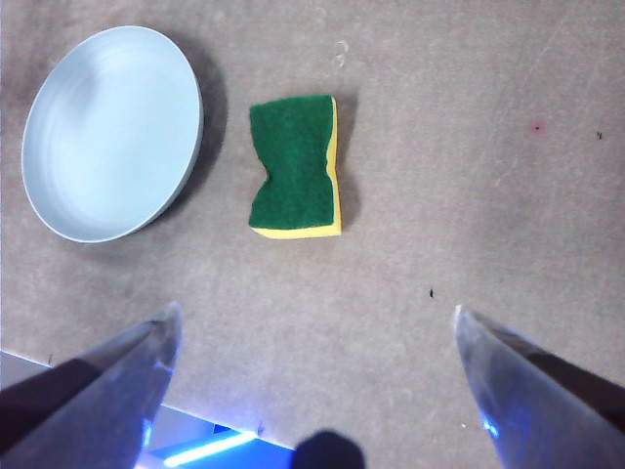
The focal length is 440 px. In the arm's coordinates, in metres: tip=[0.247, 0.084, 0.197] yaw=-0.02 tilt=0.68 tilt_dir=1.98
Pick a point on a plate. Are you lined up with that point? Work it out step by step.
Plate: pixel (113, 129)
Where the gripper would land if lowered straight down: (402, 331)
Gap right in the picture ≈ -0.262 m
Gap up in the picture ≈ 0.184 m
Picture right, in the arm's axes = (cos(yaw), sin(yaw)) = (cos(-0.02), sin(-0.02)) = (1.000, -0.020)
Picture up, in the arm's axes = (-sin(yaw), cos(yaw)) = (0.020, 1.000)
Move = gap right × picture right + gap up × picture up = -0.262 × (1.000, -0.020) + 0.184 × (0.020, 1.000) = (-0.258, 0.189) m
Goal = tip + move = (0.247, 0.084) + (-0.258, 0.189) = (-0.011, 0.273) m
Length of the move = √((-0.258)² + 0.189²) = 0.320 m
Lined up (within 0.02 m)? 0.320 ≥ 0.02, so no
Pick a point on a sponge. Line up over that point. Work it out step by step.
Sponge: pixel (294, 129)
Where the gripper would land if lowered straight down: (402, 331)
Gap right in the picture ≈ -0.068 m
Gap up in the picture ≈ 0.144 m
Picture right, in the arm's axes = (cos(yaw), sin(yaw)) = (cos(-0.02), sin(-0.02)) = (1.000, -0.020)
Picture up, in the arm's axes = (-sin(yaw), cos(yaw)) = (0.020, 1.000)
Move = gap right × picture right + gap up × picture up = -0.068 × (1.000, -0.020) + 0.144 × (0.020, 1.000) = (-0.065, 0.145) m
Goal = tip + move = (0.247, 0.084) + (-0.065, 0.145) = (0.182, 0.229) m
Length of the move = √((-0.065)² + 0.145²) = 0.159 m
Lined up already (within 0.02 m)? 0.159 ≥ 0.02, so no
